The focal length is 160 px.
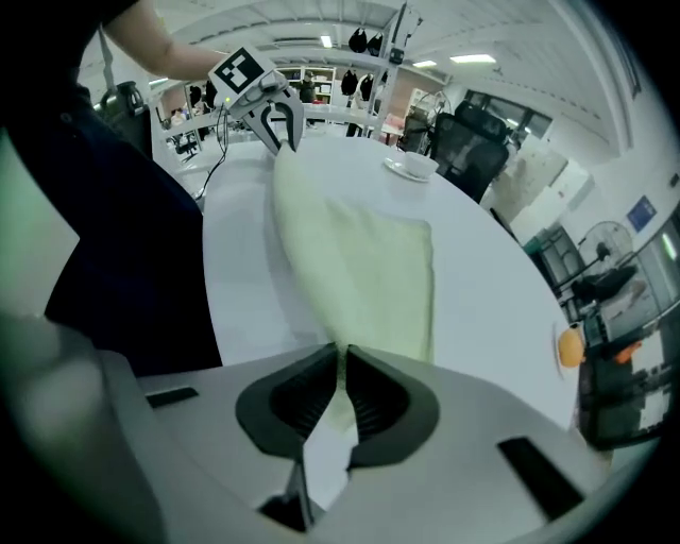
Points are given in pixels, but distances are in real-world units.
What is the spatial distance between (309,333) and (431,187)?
0.470 m

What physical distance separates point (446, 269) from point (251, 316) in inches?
11.20

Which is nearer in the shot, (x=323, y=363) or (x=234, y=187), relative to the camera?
(x=323, y=363)

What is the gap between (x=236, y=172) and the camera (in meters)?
0.317

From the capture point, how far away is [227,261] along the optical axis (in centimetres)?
19.2

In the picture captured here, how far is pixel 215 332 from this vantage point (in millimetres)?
144

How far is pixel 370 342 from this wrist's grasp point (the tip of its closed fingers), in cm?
7.1

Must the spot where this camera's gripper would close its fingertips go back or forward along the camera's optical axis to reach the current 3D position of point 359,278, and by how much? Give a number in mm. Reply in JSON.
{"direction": "forward", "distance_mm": 96}

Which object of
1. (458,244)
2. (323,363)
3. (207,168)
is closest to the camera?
(323,363)

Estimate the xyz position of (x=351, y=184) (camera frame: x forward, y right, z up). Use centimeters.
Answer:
(32.7, 2.0, 18.4)

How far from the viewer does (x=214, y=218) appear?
9.09 inches

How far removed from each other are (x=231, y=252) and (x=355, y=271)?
0.583 ft

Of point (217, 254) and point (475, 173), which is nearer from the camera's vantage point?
point (217, 254)

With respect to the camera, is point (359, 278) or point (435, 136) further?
point (435, 136)

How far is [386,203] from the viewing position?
30.3cm

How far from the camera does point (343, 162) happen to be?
0.390m

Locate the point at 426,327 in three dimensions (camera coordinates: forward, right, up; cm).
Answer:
(17.7, 10.4, -7.4)

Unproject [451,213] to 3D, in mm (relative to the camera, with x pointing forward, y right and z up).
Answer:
(330, 262, 132)

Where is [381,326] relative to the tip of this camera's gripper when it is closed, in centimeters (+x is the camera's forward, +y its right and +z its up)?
(6.7, 5.2, -1.4)

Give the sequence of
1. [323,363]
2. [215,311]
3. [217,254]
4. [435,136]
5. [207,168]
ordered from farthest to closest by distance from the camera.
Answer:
[207,168]
[435,136]
[217,254]
[215,311]
[323,363]

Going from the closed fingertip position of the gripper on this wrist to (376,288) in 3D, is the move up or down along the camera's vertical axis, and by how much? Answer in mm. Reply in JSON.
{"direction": "up", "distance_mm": 27}

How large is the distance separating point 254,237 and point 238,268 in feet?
0.181

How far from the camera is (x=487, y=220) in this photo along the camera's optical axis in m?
0.356

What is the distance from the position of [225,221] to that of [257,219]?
0.059 m

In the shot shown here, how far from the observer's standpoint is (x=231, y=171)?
0.319 metres

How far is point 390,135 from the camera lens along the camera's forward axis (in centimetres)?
201.3

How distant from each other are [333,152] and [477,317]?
1.763 feet
